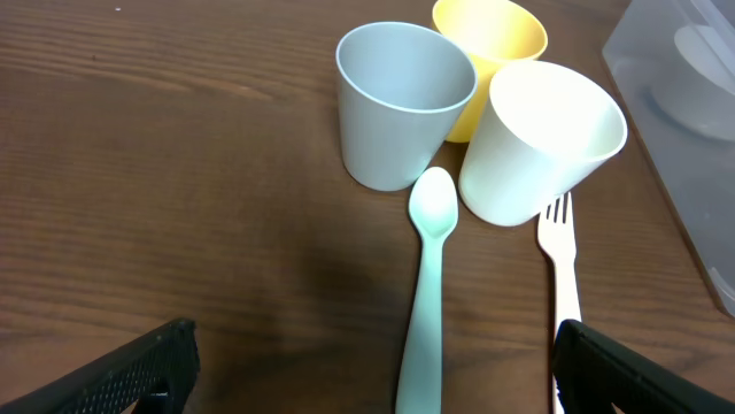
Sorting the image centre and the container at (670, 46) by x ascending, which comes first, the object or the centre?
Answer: the centre
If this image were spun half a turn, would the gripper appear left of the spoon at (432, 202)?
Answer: no
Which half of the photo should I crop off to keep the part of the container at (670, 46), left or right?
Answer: left
